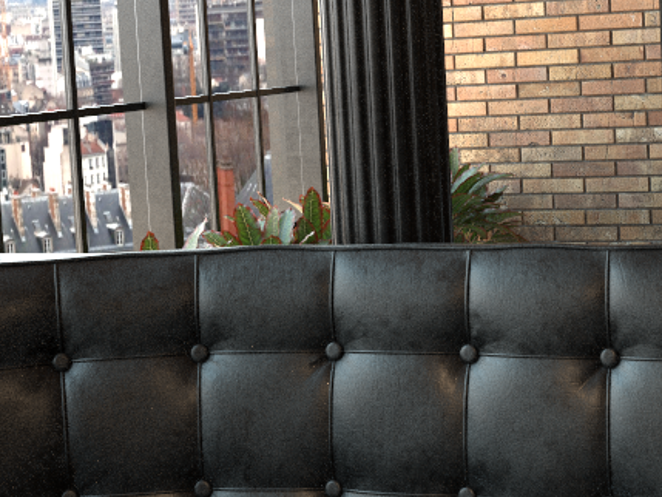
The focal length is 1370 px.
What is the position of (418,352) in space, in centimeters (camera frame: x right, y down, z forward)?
(11, 13, 172)

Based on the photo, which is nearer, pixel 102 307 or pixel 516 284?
pixel 516 284

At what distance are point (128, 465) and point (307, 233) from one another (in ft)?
7.33

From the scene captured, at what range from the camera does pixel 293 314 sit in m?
1.77

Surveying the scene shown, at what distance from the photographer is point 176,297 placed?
180 centimetres

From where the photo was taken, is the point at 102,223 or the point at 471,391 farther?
the point at 102,223

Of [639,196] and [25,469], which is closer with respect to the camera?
[25,469]

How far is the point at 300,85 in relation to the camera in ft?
16.9

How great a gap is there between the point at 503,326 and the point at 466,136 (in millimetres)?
4618

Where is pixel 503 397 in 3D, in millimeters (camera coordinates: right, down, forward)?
(210, 180, 1675)

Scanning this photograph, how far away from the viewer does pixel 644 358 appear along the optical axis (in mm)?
1624

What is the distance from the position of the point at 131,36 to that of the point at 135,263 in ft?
7.44

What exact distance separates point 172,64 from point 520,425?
2.57 meters

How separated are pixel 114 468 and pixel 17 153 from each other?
1799mm

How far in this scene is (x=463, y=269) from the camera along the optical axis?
171 centimetres

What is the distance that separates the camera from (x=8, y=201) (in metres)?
3.39

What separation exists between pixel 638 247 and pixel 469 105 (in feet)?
15.2

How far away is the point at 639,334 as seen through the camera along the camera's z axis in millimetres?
1625

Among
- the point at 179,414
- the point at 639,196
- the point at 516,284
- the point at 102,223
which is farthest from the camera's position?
the point at 639,196

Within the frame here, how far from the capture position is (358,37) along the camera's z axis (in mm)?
2148

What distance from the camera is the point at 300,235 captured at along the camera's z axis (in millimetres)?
4007

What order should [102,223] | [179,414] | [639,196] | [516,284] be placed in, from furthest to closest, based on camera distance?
[639,196] > [102,223] > [179,414] > [516,284]

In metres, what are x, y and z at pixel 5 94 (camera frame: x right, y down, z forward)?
(-0.80, -0.38, 3.37)
